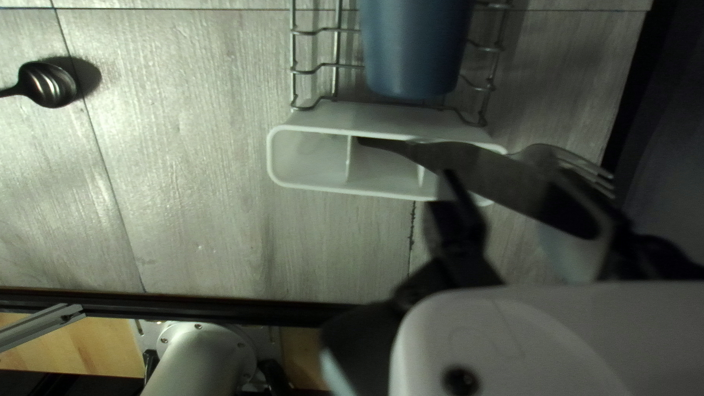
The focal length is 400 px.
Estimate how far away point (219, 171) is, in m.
0.39
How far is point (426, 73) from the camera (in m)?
0.24
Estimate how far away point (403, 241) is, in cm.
40.8
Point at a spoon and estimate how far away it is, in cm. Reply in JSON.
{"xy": [45, 81], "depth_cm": 33.3}
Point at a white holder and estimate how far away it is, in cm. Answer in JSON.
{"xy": [319, 160], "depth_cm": 28.4}
